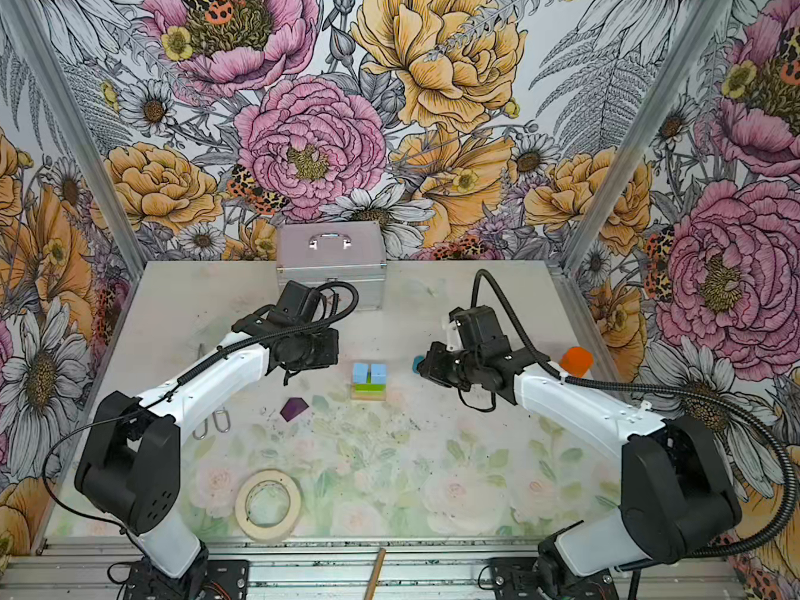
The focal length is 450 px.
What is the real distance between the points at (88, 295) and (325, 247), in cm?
54.6
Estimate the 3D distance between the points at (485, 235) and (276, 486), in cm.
81.8
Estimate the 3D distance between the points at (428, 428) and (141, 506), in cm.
62.4
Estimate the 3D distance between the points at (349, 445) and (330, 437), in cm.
4.2
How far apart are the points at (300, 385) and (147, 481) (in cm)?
55.6
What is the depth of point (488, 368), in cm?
67.2
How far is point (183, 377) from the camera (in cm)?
51.1
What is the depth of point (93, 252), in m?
1.04
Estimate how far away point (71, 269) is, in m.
0.95
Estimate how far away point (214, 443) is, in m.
0.91
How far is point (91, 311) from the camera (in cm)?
103.0
